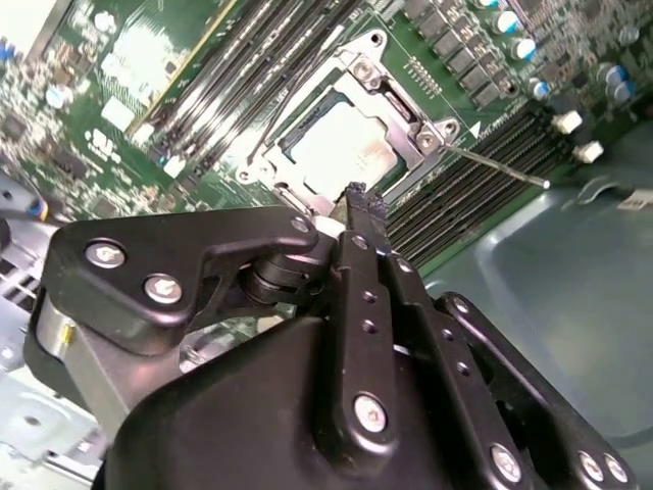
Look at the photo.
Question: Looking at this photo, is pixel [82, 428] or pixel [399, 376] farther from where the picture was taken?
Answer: Pixel [82, 428] sits farther back.

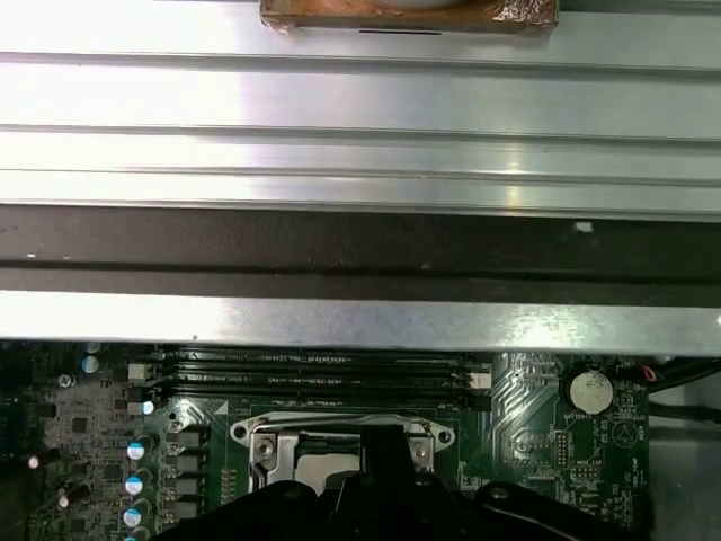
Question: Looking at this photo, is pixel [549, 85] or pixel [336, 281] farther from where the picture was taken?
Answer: Pixel [549, 85] sits farther back.

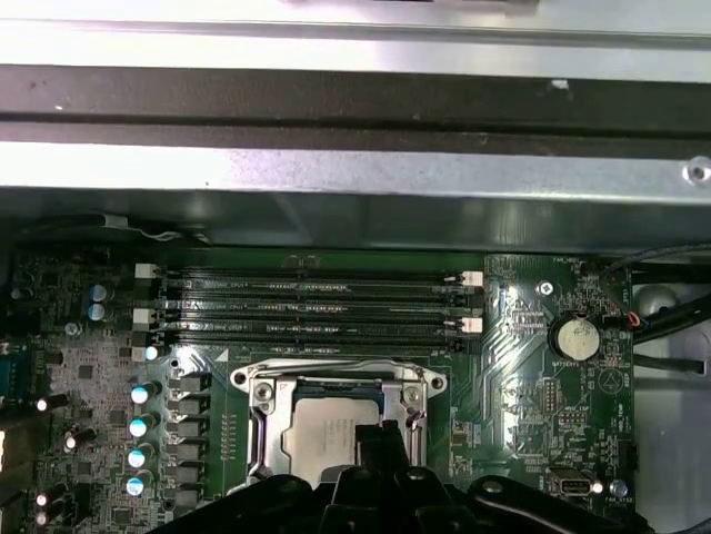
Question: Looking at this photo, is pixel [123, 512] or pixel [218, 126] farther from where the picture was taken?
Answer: Pixel [123, 512] sits farther back.

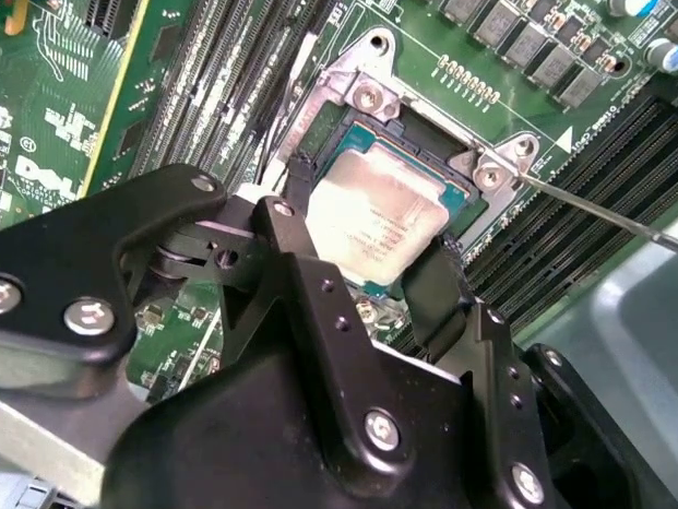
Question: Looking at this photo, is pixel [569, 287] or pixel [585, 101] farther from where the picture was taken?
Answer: Pixel [569, 287] sits farther back.

